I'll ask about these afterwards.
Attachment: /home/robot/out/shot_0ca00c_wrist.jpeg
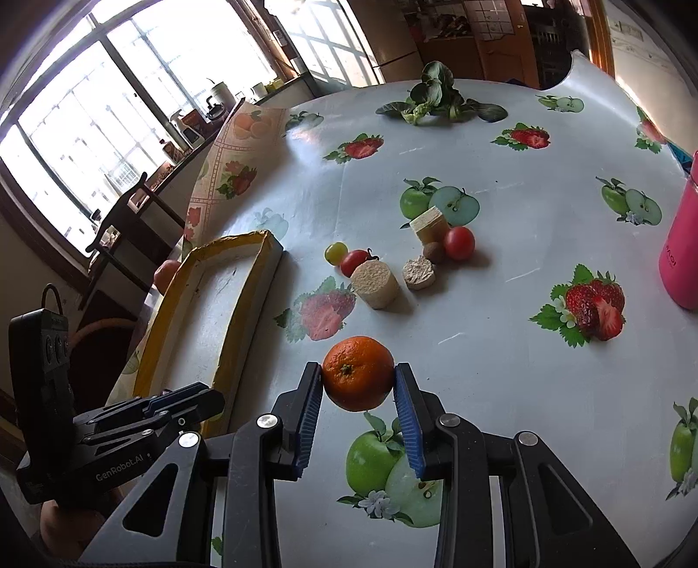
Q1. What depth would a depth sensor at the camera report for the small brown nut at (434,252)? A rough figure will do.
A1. About 24 centimetres from the camera.

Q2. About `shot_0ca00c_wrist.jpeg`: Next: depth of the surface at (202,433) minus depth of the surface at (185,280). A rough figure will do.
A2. My estimate is -18 centimetres.

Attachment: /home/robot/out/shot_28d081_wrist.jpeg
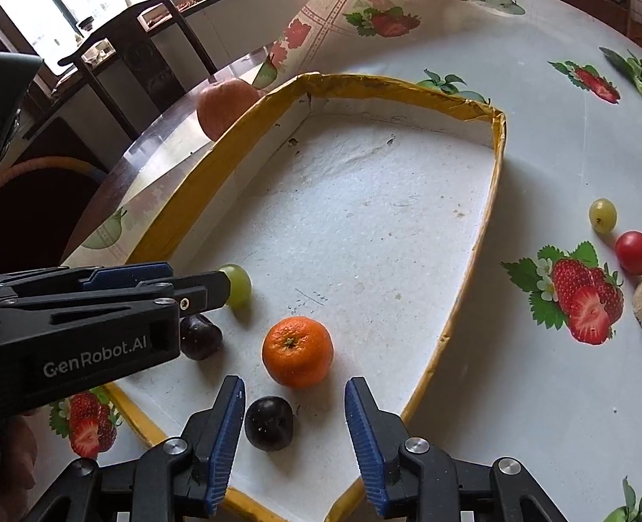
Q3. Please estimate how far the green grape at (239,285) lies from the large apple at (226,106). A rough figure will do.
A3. Roughly 20 centimetres in a straight line.

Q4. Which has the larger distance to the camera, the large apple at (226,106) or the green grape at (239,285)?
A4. The more distant is the large apple.

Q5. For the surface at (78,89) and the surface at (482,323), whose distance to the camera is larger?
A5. It would be the surface at (78,89).

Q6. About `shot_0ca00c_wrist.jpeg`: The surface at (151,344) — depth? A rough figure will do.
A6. 31 centimetres from the camera.

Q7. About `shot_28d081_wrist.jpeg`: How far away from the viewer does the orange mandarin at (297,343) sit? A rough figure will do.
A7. The depth is 15 centimetres.

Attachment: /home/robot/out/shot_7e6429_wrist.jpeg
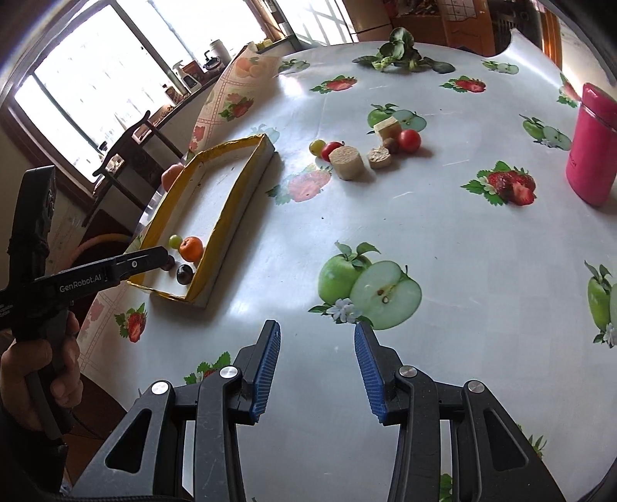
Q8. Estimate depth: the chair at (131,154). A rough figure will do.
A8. Its depth is about 89 centimetres.

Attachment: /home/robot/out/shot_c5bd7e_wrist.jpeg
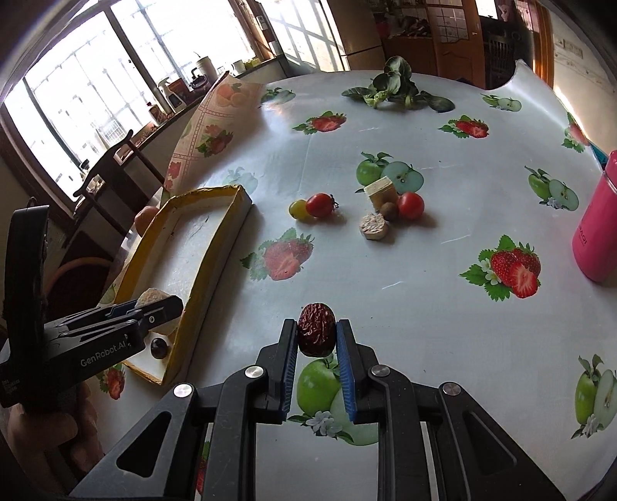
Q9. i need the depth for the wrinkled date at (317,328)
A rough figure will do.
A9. About 11 centimetres.

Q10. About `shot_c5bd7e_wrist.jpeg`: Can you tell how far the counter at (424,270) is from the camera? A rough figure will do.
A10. I'd say 21 centimetres.

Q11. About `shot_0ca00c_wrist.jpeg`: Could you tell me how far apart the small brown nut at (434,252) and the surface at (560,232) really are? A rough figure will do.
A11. I get 14 centimetres.

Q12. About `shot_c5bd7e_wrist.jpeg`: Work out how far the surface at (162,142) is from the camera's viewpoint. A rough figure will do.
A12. Close to 101 centimetres.

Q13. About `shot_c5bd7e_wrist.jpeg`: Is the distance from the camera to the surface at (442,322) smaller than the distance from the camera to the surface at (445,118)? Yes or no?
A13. yes

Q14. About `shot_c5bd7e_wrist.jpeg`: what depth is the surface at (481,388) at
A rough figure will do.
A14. I'd say 13 centimetres.

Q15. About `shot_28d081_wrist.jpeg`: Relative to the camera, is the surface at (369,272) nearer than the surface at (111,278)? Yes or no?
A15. no

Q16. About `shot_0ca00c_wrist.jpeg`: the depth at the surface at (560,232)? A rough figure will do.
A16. 20 centimetres or so.

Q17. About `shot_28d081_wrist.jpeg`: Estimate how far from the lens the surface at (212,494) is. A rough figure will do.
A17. About 6 centimetres from the camera.

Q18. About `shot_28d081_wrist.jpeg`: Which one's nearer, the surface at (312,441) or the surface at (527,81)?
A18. That would be the surface at (312,441).

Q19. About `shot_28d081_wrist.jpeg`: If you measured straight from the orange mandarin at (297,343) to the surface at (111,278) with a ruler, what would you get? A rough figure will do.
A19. Somewhere around 10 centimetres.

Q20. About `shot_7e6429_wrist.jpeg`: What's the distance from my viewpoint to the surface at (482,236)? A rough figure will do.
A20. The surface at (482,236) sits about 17 centimetres away.

